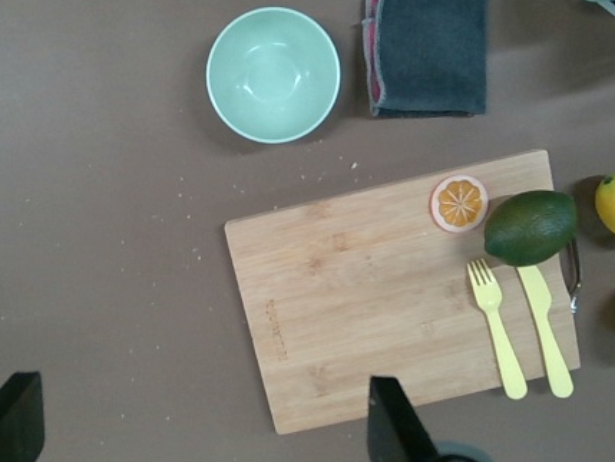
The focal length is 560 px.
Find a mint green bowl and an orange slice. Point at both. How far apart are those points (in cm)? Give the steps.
Mint green bowl: pixel (274, 62), depth ~ 53.0 cm
Orange slice: pixel (459, 203), depth ~ 54.5 cm
Offset across the image ~ 22.7 cm
Depth offset = 54.5 - 53.0 = 1.5 cm
Total distance = sqrt(offset across the image**2 + depth offset**2) = sqrt(22.7**2 + 1.5**2) = 22.7 cm
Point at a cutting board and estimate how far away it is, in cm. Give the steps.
Position in the image: (356, 291)
Edge pixels: (384, 186), (435, 401)
Size in the image = sqrt((435 - 384)**2 + (401 - 186)**2) = 221 px
True size ~ 23.7 cm
Depth = focal length * true size / size in the image = 560 * 23.7 / 221 = 60.1 cm
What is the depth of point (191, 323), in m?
0.58
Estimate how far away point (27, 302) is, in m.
0.58
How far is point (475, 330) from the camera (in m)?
0.57
